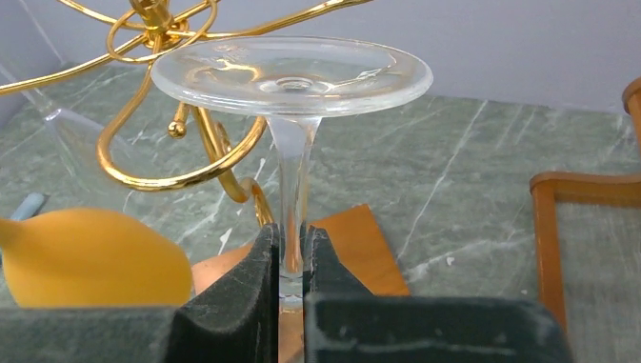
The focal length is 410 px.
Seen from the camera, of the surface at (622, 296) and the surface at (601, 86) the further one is the surface at (601, 86).
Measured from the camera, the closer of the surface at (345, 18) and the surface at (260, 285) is the surface at (260, 285).
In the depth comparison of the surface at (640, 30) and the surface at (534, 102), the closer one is the surface at (640, 30).
